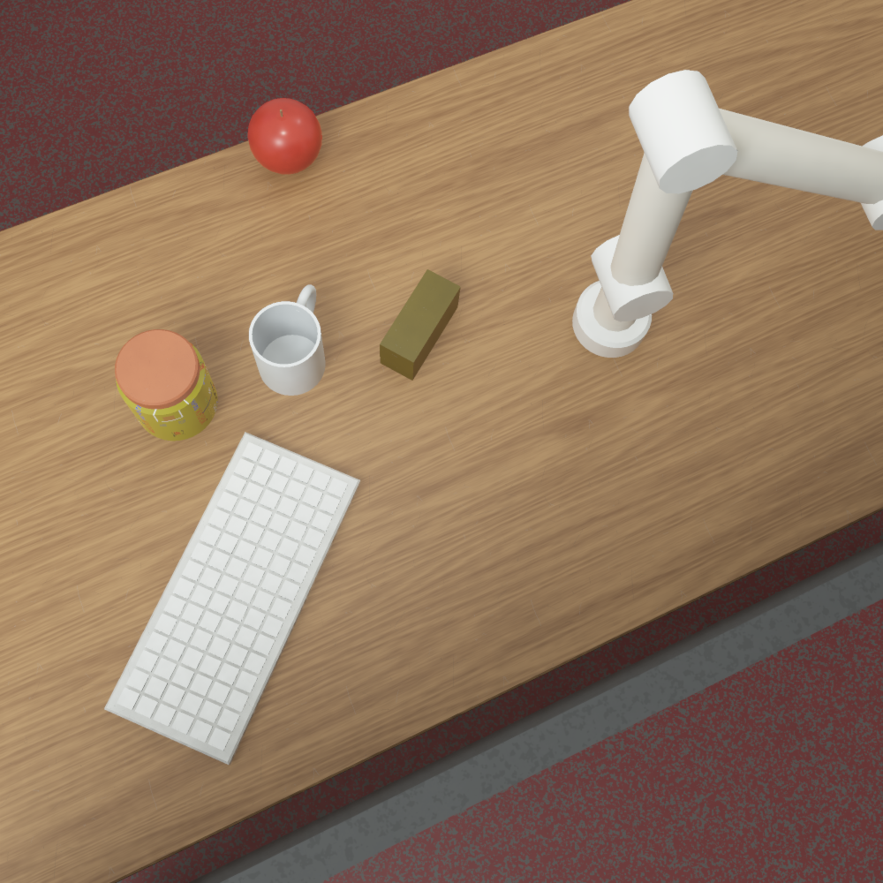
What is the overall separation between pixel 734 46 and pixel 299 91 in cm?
93.7

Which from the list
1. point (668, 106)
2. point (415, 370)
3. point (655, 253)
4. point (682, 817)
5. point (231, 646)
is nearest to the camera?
point (668, 106)

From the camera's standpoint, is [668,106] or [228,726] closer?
[668,106]

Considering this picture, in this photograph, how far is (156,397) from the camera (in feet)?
3.203

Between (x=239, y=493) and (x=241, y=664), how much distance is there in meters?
0.170

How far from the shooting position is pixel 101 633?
3.315 feet

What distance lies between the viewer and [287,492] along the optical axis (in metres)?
1.045

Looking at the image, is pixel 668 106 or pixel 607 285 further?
pixel 607 285

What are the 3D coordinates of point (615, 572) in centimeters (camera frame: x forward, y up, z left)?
(105.4, -13.3, -17.7)

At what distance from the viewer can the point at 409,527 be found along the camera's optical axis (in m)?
1.058

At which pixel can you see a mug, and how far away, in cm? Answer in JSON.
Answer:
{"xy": [289, 344], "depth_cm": 110.9}

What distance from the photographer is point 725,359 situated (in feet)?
3.715

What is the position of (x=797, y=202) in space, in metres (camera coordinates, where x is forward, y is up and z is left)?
(1.198, 0.276, -0.412)

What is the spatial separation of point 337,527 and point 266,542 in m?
0.072

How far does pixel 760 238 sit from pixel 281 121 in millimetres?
552

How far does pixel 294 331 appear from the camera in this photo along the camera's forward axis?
110.4cm

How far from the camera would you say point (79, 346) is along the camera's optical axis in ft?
3.612

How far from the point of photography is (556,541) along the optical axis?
1.061 m

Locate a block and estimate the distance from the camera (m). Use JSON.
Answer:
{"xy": [419, 324], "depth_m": 1.072}
